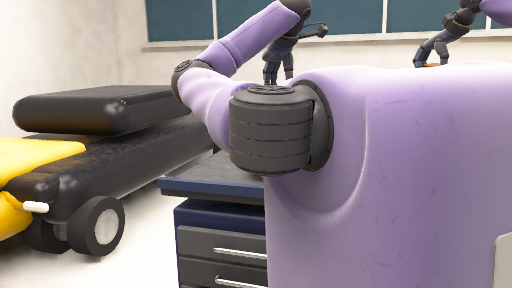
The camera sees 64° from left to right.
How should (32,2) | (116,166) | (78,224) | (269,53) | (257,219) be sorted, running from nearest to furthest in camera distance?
(269,53) < (257,219) < (78,224) < (116,166) < (32,2)

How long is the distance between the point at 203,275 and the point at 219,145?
0.869 meters

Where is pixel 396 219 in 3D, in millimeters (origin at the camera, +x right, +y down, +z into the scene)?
(141, 76, 409)

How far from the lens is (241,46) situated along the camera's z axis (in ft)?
2.665

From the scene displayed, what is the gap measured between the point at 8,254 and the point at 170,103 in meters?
1.929

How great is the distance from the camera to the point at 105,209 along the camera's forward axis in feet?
9.376

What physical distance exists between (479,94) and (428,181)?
0.348 ft

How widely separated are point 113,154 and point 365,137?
3.064 metres

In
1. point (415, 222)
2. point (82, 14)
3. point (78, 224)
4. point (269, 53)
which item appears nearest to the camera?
point (415, 222)

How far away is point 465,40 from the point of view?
17.773ft

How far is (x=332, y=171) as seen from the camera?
19.80 inches

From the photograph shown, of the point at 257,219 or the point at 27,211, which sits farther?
the point at 27,211

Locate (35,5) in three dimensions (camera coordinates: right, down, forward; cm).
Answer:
(-299.9, -188.4, 552.4)

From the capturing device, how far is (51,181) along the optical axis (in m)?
2.654

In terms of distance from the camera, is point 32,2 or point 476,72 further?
point 32,2

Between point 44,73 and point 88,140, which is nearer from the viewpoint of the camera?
point 88,140

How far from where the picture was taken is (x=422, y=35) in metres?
5.445

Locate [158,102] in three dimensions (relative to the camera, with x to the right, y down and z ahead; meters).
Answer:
(-0.945, -0.402, 3.937)

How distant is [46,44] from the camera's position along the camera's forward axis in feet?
18.792

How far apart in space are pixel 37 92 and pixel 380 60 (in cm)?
483.5

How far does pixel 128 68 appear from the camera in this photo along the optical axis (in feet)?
23.591

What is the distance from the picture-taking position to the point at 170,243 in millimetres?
3083

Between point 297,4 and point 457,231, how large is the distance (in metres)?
0.593
